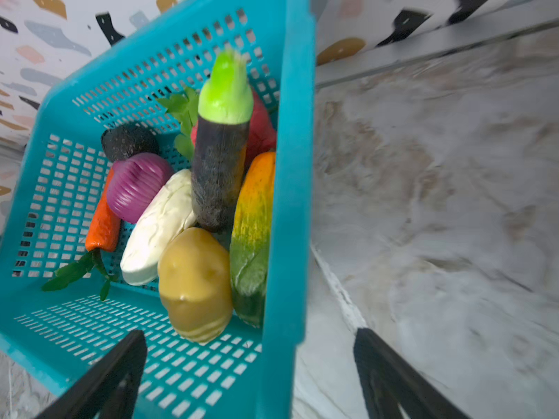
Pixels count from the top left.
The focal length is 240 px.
Prompt: Is the breadth of the purple onion smaller than 150 mm? Answer yes or no.
Response: Yes.

Prompt: how far between the teal basket at column 229, row 377 and the purple onion at column 143, row 173
Report lengths in millimeters. Digits only.
Response: 185

